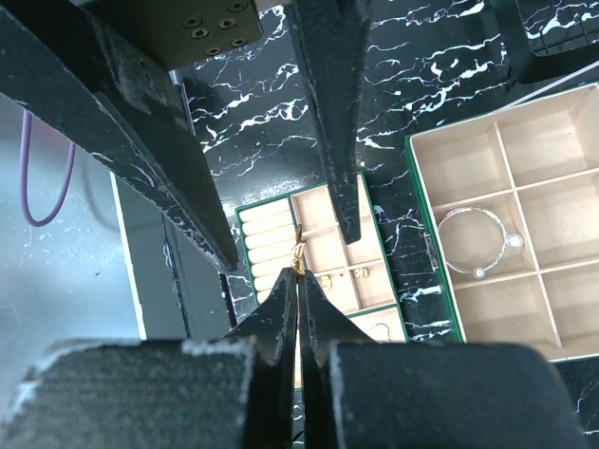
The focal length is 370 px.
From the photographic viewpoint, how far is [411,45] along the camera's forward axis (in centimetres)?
42.6

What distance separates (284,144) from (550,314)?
1.076 feet

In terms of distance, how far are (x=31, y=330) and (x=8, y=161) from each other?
262 millimetres

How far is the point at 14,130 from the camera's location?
0.574m

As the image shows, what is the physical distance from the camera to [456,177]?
39.3 centimetres

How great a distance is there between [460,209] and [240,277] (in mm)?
261

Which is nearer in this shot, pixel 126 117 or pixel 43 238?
pixel 126 117

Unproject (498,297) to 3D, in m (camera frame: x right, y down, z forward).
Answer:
(0.201, 0.074, 0.370)

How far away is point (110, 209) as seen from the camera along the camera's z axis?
1.675 ft

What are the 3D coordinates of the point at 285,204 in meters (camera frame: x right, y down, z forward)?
(-0.016, -0.023, 0.427)

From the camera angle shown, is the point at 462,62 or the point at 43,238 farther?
the point at 43,238

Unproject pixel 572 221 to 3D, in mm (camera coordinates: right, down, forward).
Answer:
(269, -3, 361)

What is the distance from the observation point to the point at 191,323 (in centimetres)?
46.0

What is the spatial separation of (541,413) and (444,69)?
0.451 m

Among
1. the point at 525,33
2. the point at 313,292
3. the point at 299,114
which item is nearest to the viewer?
the point at 313,292

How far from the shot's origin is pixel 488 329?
1.212 ft

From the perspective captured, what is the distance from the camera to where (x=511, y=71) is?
1.282 feet

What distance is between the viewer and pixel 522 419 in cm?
2.9

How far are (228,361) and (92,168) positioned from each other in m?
0.579

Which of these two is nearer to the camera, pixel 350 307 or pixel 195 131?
pixel 350 307

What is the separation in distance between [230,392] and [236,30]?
0.408 ft

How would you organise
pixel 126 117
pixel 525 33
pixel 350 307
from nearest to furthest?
pixel 126 117 < pixel 525 33 < pixel 350 307

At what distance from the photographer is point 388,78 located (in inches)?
16.90
